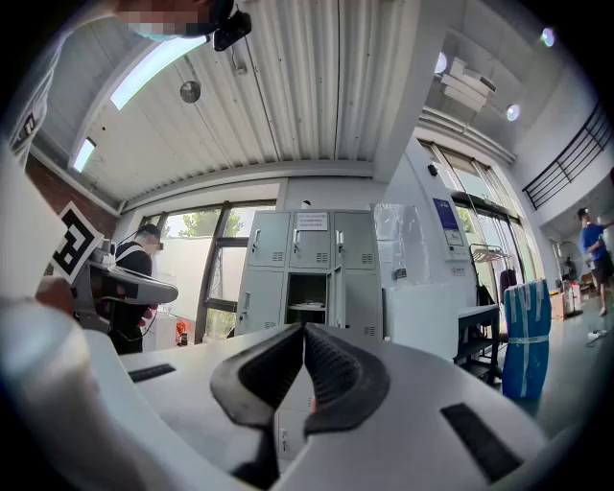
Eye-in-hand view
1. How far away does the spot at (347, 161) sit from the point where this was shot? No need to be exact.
About 66 inches.
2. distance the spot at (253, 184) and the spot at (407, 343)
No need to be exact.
That's roughly 85 inches.
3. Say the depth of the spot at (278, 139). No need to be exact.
About 56 inches.
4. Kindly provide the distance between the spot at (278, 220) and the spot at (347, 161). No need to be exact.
They're about 53 inches apart.
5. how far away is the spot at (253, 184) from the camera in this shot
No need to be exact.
Looks like 69 inches.
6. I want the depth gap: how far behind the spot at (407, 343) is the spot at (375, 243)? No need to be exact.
by 12 inches
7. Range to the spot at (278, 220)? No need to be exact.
Roughly 41 inches.
